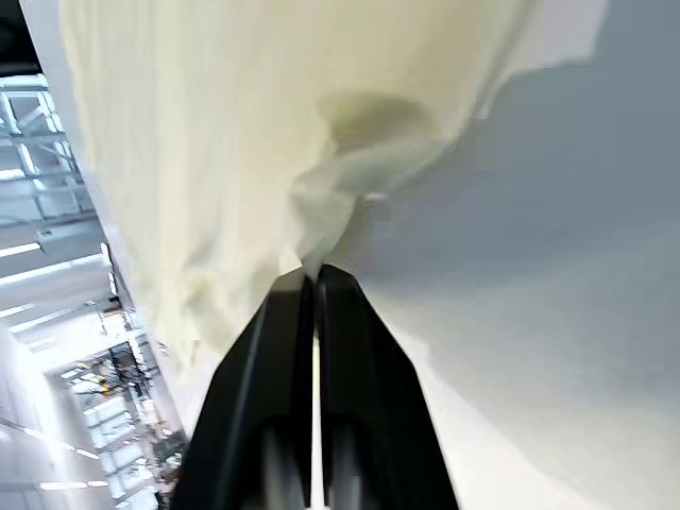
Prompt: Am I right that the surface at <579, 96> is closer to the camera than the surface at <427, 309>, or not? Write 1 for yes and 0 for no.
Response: 1

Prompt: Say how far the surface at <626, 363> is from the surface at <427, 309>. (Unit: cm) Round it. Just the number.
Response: 4

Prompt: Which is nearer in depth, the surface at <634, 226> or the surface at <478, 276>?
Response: surface at <634, 226>

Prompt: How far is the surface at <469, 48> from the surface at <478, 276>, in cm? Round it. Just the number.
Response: 5

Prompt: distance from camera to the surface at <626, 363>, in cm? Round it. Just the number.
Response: 7

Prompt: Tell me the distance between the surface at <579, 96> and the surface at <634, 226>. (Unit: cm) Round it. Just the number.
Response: 3

